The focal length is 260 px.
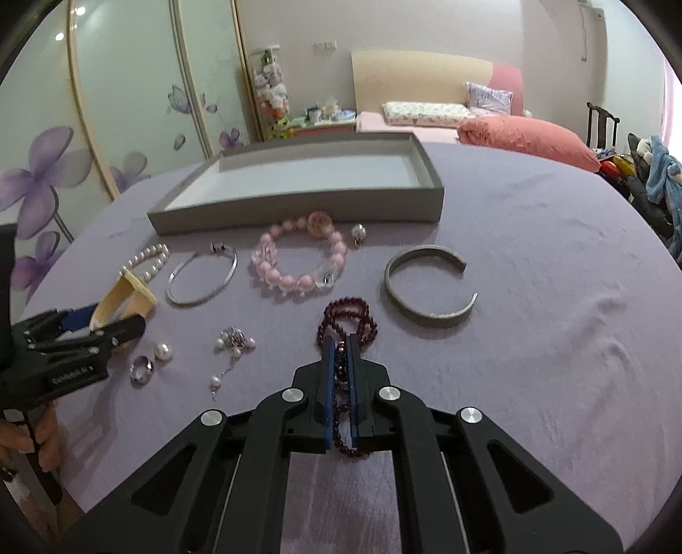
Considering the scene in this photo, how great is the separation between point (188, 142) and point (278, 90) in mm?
912

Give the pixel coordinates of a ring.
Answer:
[142, 366]

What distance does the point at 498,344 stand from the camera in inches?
5.27

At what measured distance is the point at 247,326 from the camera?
0.165 m

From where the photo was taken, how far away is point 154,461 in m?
0.041

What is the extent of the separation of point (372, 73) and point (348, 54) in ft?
0.874

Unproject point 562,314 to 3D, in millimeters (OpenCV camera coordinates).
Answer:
(160, 27, 138)

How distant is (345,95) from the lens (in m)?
1.794

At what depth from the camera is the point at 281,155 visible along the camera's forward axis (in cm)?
37.9

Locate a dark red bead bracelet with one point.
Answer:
[348, 312]

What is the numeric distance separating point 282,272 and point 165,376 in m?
0.117

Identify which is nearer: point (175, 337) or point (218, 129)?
point (175, 337)

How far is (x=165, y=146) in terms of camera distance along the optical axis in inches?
39.66

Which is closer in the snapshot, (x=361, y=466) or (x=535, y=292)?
(x=361, y=466)

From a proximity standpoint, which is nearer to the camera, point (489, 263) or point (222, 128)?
point (489, 263)

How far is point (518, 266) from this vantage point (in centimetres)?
17.6

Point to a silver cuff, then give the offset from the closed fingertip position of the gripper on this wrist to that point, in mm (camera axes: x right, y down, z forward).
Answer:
(426, 315), offset (49, -14, 18)

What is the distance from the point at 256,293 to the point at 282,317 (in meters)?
0.032

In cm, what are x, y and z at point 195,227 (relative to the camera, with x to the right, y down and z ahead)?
(-15.8, -5.4, 25.3)

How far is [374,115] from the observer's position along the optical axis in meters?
1.744
